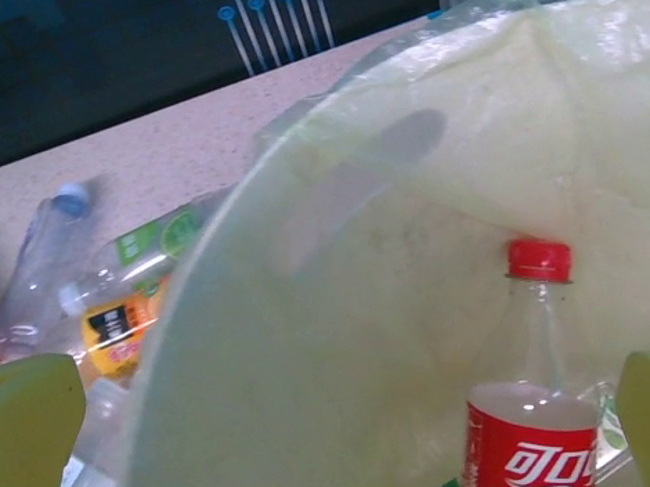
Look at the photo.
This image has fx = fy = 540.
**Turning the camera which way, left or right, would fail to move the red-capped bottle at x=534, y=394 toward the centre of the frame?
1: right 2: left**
2

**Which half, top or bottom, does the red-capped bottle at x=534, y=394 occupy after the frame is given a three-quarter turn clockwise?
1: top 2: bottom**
1

